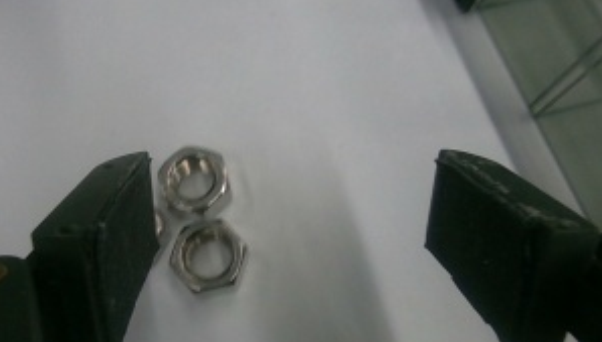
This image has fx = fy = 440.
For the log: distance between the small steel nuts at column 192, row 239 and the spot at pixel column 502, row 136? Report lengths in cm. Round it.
11 cm.
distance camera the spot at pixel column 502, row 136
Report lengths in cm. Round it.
16 cm.
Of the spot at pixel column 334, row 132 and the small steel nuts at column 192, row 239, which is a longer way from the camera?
The spot at pixel column 334, row 132.
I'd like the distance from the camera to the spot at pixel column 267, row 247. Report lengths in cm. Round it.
14 cm.
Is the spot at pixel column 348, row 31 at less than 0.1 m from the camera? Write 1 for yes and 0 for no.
0
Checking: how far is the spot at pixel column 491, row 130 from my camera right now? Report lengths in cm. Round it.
16 cm.
